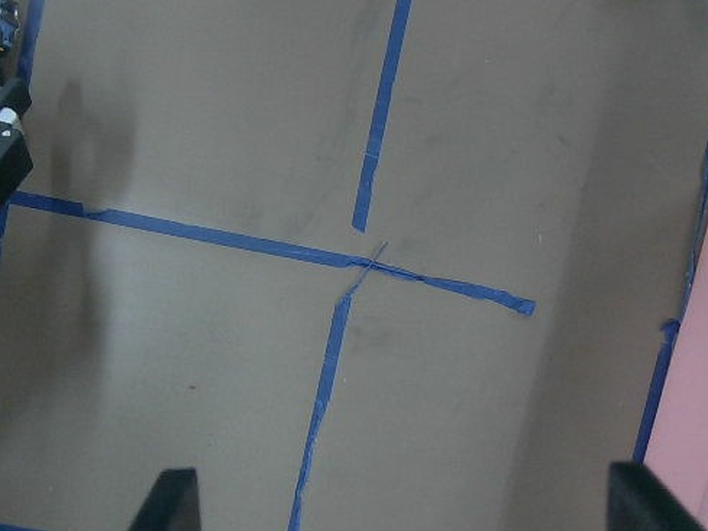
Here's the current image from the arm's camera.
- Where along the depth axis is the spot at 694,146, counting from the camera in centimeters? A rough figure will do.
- 47 centimetres
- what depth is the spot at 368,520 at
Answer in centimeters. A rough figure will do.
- 49 centimetres
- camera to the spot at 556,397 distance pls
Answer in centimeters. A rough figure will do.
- 49 centimetres
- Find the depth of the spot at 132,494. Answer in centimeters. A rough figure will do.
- 48 centimetres
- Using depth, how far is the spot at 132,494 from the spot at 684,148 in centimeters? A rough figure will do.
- 46 centimetres
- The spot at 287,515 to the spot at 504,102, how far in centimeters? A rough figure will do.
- 33 centimetres
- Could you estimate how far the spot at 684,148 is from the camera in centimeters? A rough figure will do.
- 47 centimetres
